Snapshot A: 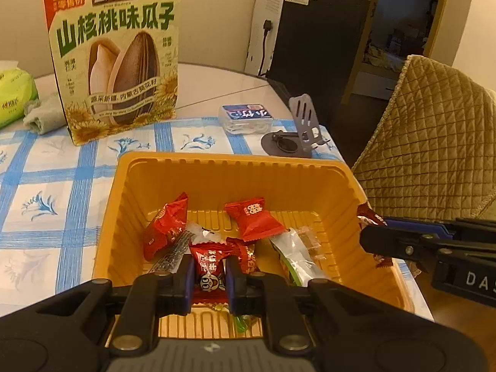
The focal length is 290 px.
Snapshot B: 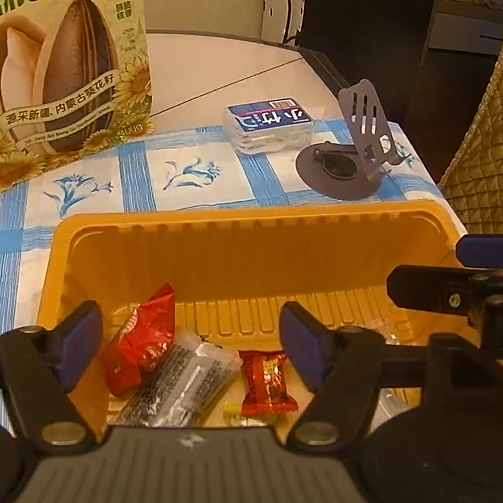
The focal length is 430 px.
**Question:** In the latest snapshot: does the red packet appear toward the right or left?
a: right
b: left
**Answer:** b

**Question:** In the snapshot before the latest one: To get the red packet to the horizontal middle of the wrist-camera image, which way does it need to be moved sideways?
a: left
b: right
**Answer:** b

